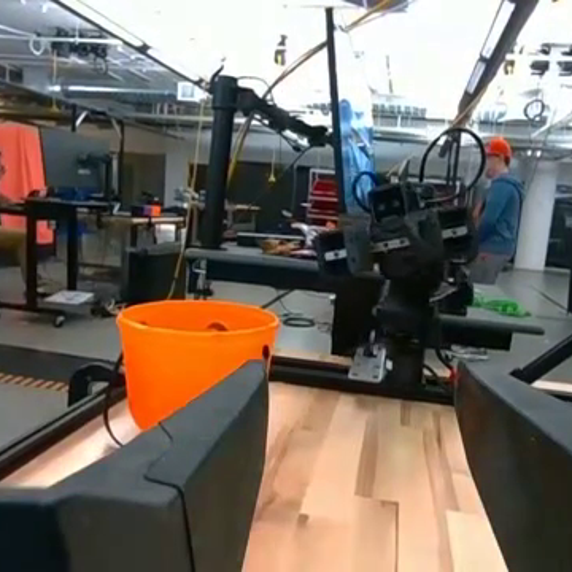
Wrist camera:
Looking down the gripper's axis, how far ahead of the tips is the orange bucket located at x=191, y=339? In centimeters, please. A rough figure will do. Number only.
37

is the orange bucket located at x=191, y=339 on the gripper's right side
nope

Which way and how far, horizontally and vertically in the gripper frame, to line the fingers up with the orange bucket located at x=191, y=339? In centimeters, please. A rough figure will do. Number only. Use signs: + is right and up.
-14, -16

